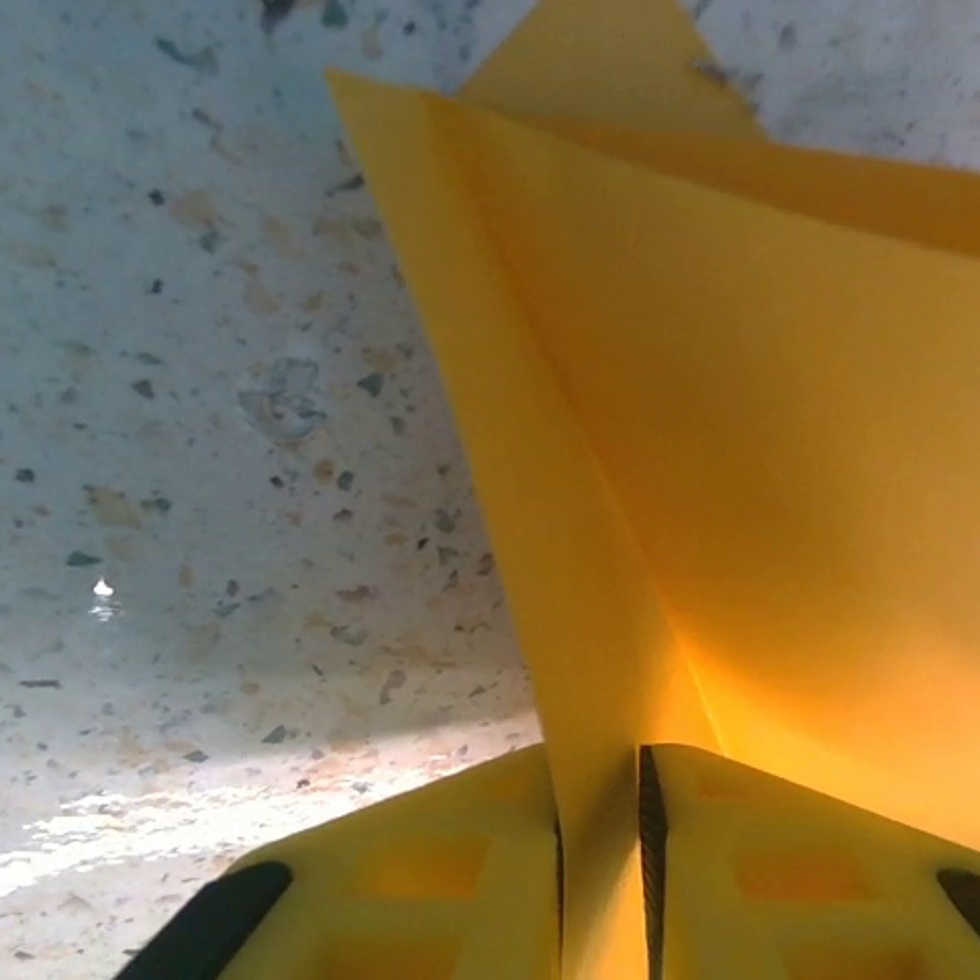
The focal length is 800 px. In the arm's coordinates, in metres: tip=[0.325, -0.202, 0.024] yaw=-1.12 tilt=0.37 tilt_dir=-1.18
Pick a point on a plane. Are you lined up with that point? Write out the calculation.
Plane: pixel (868, 470)
Going straight down, the gripper lands at: (613, 780)
Gap right in the picture ≈ 0.028 m
Gap up in the picture ≈ 0.037 m
Picture right, in the arm's axes = (cos(yaw), sin(yaw)) = (cos(-1.12), sin(-1.12)) = (0.436, -0.900)
Picture up, in the arm's axes = (-sin(yaw), cos(yaw)) = (0.900, 0.436)
Move = gap right · picture right + gap up · picture up = 0.028 · (0.436, -0.900) + 0.037 · (0.900, 0.436) = (0.046, -0.009) m
Goal = tip + move = (0.325, -0.202) + (0.046, -0.009) = (0.371, -0.211) m
Distance to move = √(0.046² + (-0.009)²) = 0.047 m
Lined up (within 0.02 m)? 0.047 ≥ 0.02, so no
